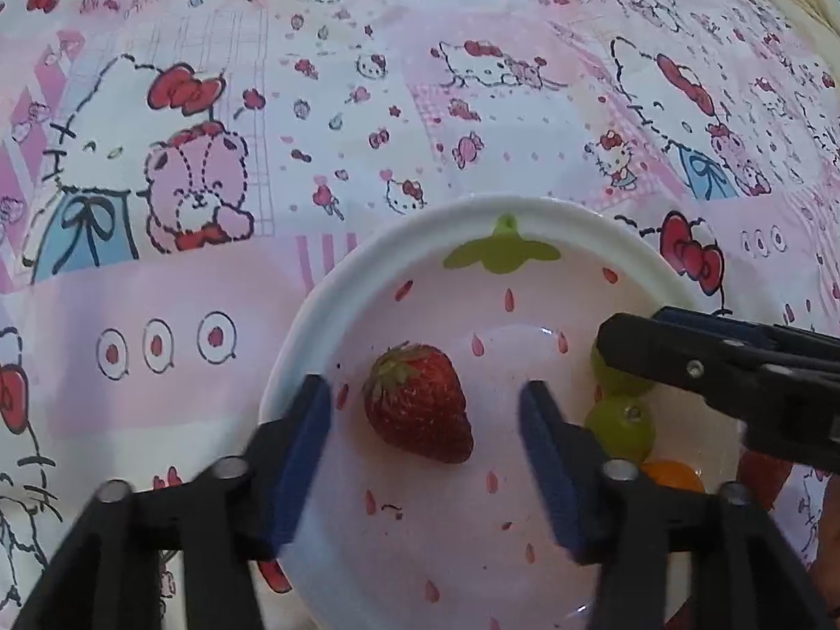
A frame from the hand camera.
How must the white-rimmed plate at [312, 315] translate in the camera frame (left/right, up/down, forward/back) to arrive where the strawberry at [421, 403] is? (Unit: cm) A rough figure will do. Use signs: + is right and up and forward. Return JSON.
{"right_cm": 3, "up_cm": -3, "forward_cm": -1}

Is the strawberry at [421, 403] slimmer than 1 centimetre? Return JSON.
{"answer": false}

